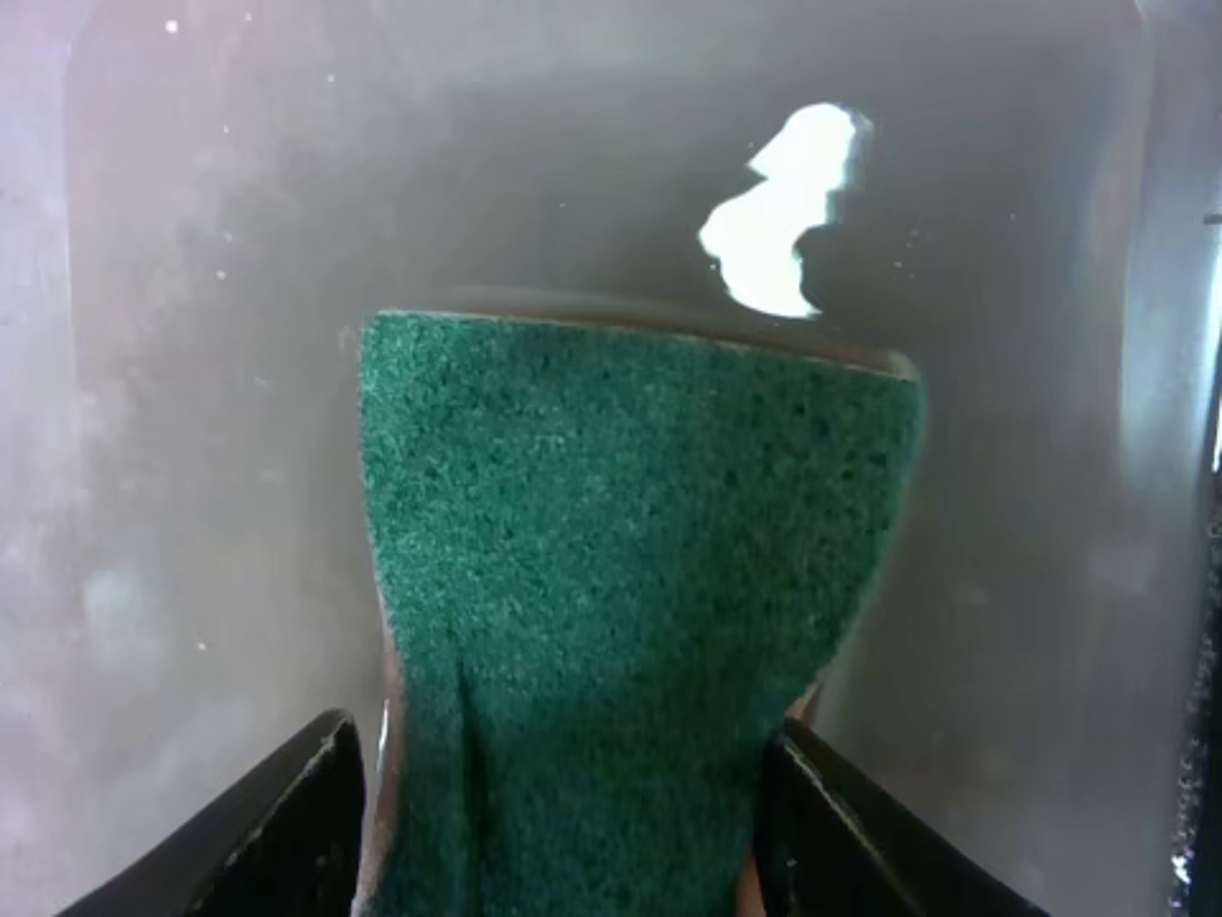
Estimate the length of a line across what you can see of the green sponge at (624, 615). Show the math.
Physical size ~ 4.7 cm
Edges: (388, 615), (851, 615)
Size in pixels = 851 - 388 = 463 px
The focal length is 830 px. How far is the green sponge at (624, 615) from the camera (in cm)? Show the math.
Distance from the camera = focal length * physical size / size in pixels = 830 * 4.7 / 463 = 8.4 cm
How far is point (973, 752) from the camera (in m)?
0.104
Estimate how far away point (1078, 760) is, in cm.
10.2
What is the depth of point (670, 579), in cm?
8.1
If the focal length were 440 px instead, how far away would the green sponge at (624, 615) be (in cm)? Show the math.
Distance from the camera = focal length * physical size / size in pixels = 440 * 4.7 / 463 = 4.5 cm
